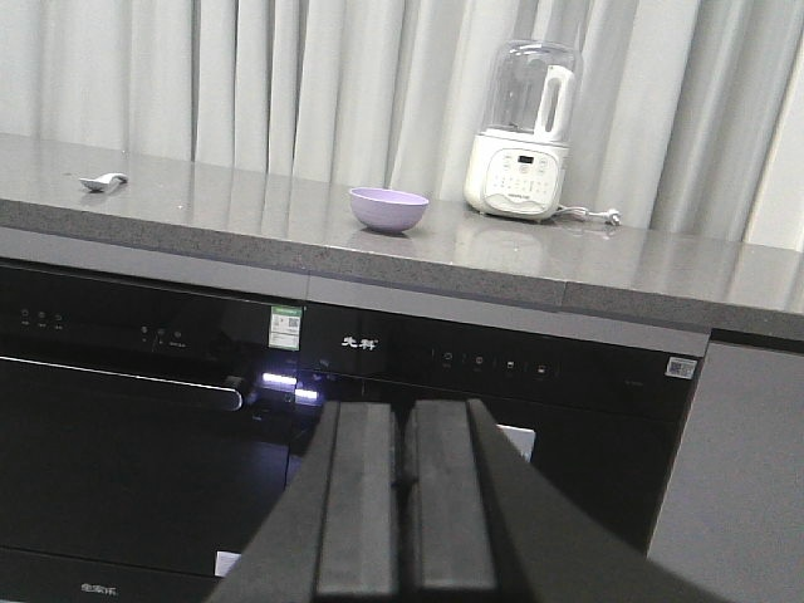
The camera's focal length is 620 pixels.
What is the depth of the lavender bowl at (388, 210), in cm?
101.3
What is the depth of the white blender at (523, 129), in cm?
126.8
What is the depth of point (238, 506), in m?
1.011
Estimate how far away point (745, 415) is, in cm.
94.9
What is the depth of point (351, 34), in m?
1.429
